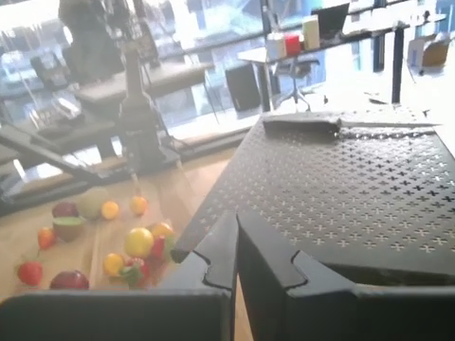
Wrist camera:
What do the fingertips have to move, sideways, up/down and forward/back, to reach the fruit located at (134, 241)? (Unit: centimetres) 12.2 to the left, 18.9 down and 27.7 forward
